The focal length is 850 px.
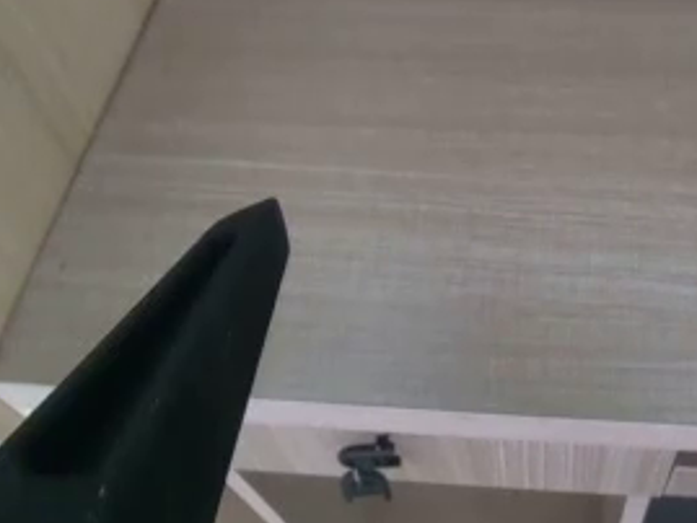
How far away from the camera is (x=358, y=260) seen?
410mm

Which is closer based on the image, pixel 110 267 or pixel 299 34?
pixel 110 267

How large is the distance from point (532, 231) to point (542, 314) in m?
0.045

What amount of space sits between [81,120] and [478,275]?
0.724 feet

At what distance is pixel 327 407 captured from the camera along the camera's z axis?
37.5cm

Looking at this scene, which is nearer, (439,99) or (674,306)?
(674,306)

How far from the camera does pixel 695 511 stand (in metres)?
0.964

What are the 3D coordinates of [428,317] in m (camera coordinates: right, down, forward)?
(0.036, 0.025, 0.387)

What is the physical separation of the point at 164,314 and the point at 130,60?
1.412 feet

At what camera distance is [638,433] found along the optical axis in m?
0.344

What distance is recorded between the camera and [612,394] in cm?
34.9

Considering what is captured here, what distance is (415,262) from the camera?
404 millimetres

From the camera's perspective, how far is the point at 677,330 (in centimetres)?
36.1

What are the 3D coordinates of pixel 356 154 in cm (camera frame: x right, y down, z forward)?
(0.5, -5.4, 44.6)

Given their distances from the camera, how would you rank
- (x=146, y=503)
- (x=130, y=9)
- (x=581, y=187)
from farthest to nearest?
(x=130, y=9)
(x=581, y=187)
(x=146, y=503)

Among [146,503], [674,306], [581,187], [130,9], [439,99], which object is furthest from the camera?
[130,9]

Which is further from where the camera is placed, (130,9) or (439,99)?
(130,9)

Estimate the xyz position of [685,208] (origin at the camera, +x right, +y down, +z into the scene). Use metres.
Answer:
(0.162, -0.026, 0.395)

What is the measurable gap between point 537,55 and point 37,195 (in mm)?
261

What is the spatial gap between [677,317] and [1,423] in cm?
31.5

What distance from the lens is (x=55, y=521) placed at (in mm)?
80

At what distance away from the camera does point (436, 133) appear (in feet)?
1.461

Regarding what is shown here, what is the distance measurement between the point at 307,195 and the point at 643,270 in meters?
0.168
